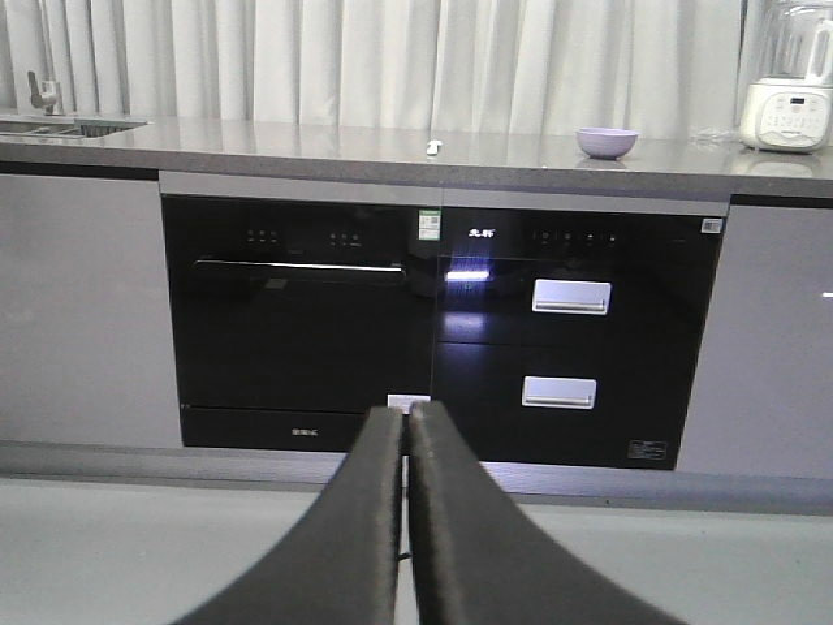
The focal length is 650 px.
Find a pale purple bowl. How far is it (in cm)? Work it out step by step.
Position in the image: (608, 142)
Endpoints: (578, 144), (634, 144)
Apparent span = 634 - 578 = 56 px
Actual span ≈ 11.5 cm
Distance = focal length * actual span / apparent span = 650 * 11.5 / 56 = 133.5 cm
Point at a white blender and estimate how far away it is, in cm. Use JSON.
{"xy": [788, 106], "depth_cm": 160.0}
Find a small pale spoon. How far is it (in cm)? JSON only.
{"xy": [432, 146], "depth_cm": 147.4}
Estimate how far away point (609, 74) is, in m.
1.843
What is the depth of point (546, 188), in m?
1.318
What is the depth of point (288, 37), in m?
1.836
